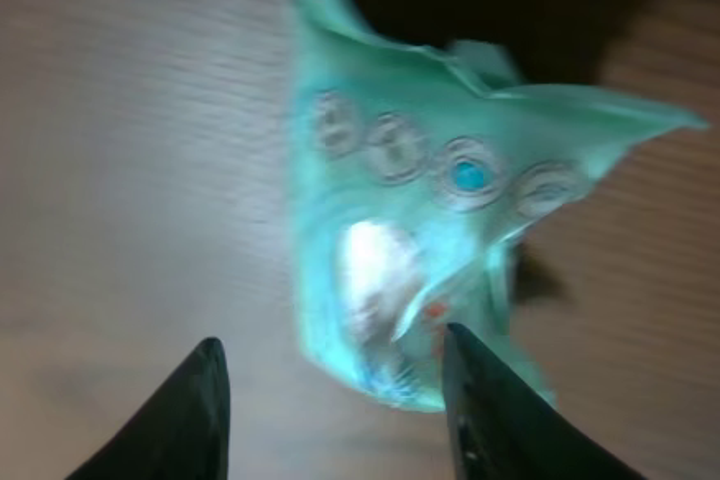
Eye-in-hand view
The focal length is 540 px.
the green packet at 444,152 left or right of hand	right
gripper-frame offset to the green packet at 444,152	0.024 m right / 0.034 m up / 0.024 m forward
